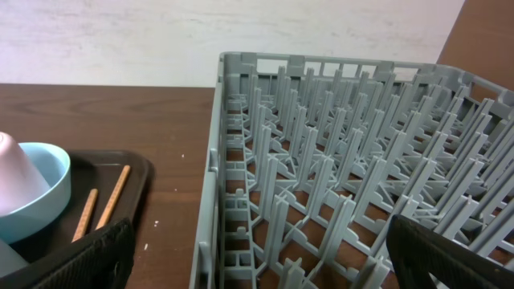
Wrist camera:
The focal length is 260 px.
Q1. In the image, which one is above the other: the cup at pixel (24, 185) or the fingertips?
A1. the cup at pixel (24, 185)

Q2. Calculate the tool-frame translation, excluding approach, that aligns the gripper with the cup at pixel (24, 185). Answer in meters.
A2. left by 0.209 meters / down by 0.060 meters

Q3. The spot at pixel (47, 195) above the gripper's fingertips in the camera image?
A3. yep

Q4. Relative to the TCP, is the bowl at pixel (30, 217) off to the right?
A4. nope

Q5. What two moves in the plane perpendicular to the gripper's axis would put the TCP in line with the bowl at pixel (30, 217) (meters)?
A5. left by 0.206 meters / down by 0.089 meters

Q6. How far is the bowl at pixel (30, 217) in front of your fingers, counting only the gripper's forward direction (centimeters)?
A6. 11.4 centimeters

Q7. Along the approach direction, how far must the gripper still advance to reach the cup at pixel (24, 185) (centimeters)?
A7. 12.4 centimeters

